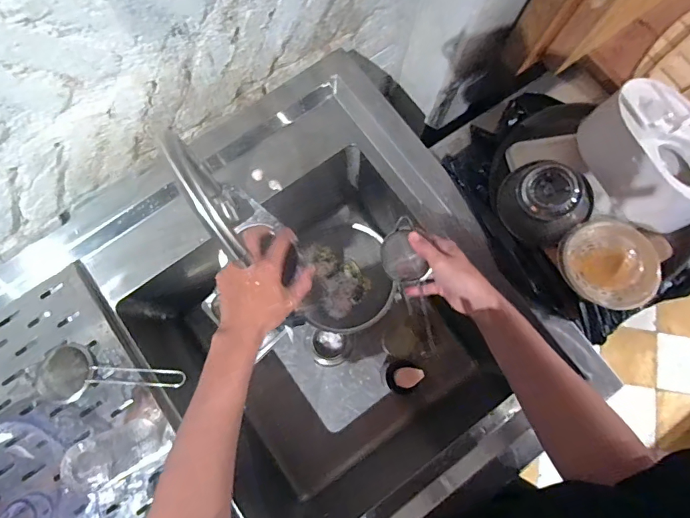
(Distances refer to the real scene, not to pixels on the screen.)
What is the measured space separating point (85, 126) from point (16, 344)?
35.6 centimetres

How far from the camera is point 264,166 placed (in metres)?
0.740

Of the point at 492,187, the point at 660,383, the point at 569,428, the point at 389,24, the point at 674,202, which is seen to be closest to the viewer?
the point at 569,428

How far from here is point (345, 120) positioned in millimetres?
745

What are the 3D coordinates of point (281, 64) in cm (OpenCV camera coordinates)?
(-11.6, -35.7, 77.3)

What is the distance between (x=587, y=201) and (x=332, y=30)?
0.535 metres

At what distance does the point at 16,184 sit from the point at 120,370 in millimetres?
314

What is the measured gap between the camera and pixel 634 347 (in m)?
1.428

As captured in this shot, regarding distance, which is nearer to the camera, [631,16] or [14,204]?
[14,204]

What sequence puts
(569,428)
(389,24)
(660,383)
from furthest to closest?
(660,383) → (389,24) → (569,428)

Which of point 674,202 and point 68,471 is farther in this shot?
point 674,202

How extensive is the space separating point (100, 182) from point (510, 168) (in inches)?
28.06

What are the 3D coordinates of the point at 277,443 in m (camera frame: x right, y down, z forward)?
(-0.144, 0.392, 0.897)

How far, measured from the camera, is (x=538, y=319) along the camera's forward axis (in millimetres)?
660

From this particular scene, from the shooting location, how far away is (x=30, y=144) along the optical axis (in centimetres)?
58.1

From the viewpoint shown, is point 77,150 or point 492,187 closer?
point 77,150

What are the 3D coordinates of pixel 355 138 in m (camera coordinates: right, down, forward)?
(0.019, -0.211, 0.738)

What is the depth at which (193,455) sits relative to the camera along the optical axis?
0.398 metres

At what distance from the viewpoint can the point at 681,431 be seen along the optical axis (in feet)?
4.510

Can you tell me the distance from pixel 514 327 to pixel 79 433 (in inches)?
24.93

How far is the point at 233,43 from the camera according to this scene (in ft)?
2.152

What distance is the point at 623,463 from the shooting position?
16.96 inches

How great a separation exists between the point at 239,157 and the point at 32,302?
1.319 feet
